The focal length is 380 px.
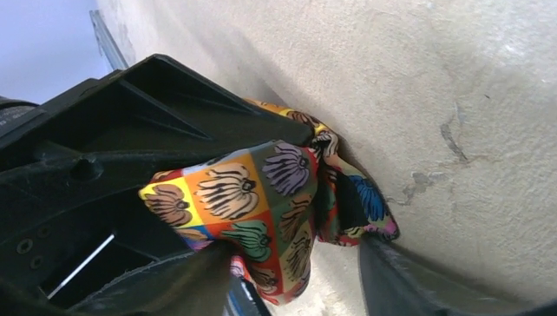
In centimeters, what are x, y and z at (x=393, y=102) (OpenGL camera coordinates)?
(3.5, 1.7, -11.3)

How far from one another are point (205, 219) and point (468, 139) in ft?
0.270

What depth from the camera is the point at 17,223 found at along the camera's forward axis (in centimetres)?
12.2

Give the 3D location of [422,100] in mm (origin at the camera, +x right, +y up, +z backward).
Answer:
(40, 16, -103)

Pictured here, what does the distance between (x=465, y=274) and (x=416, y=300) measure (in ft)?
0.140

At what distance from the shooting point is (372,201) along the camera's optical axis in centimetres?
13.2

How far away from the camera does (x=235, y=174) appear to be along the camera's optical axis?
12.0 centimetres

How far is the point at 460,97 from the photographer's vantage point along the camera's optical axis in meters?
0.092

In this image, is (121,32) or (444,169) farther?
(121,32)

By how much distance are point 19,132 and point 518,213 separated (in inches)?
6.02

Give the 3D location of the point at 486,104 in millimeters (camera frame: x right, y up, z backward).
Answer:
(49, 13, -86)

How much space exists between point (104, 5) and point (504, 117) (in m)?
0.640

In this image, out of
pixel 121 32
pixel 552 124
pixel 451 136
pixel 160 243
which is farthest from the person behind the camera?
pixel 121 32

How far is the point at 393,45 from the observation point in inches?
4.14

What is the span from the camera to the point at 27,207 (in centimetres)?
12.1

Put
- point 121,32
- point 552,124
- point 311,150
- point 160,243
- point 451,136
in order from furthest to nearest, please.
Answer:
1. point 121,32
2. point 160,243
3. point 311,150
4. point 451,136
5. point 552,124

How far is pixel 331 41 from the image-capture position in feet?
0.422

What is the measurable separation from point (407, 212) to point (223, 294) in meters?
0.071

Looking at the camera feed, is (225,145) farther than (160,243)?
No

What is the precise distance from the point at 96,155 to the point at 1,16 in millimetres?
679

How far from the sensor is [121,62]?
0.597 metres

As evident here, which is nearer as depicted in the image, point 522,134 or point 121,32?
point 522,134

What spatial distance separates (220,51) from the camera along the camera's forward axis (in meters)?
0.225
